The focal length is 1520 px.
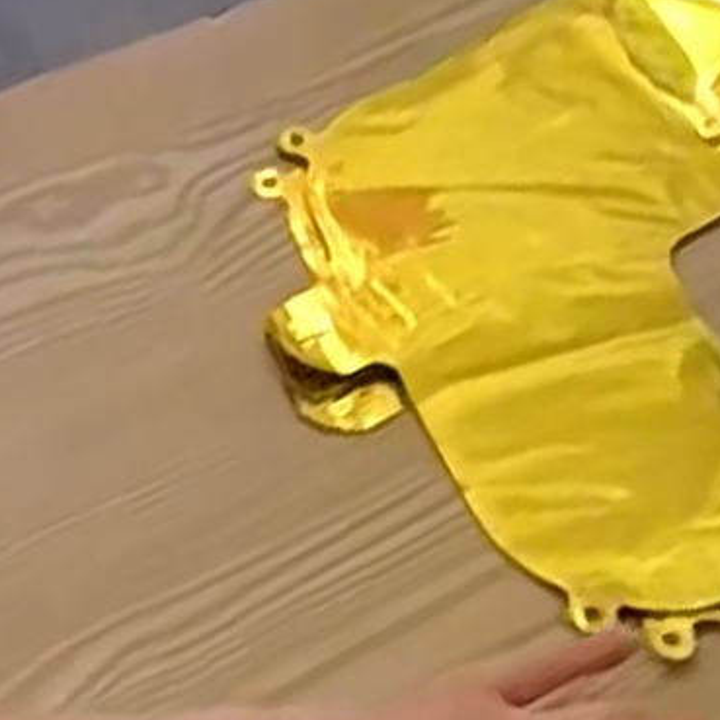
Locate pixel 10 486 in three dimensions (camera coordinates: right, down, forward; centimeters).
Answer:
(-11.4, 4.2, 49.4)

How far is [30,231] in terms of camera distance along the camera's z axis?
57.2cm

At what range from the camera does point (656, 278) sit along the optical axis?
0.602m

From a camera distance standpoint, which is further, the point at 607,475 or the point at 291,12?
the point at 291,12

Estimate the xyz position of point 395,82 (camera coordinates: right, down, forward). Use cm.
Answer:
(1.6, -12.2, 66.4)

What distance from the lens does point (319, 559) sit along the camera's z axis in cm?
49.6

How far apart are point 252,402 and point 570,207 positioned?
0.546 ft

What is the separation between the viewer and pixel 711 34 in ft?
2.290

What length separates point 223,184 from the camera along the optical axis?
608mm

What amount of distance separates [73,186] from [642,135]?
244 mm

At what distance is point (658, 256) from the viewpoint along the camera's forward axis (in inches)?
23.97

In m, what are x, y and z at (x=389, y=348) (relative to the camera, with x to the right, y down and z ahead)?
(0.010, -0.005, 0.559)

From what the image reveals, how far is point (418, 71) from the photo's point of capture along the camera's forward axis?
675mm

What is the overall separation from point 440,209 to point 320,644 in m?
0.204

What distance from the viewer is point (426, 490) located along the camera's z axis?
1.713 feet

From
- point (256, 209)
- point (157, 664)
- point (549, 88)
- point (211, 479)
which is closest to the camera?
point (157, 664)

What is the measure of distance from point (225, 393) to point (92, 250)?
84mm

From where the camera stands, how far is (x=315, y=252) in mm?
585

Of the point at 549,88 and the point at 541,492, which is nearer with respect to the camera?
the point at 541,492

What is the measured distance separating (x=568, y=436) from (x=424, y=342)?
0.201ft

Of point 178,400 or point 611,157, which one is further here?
point 611,157

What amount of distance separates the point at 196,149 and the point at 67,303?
0.337ft

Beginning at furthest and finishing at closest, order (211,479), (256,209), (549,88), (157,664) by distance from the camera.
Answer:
(549,88), (256,209), (211,479), (157,664)
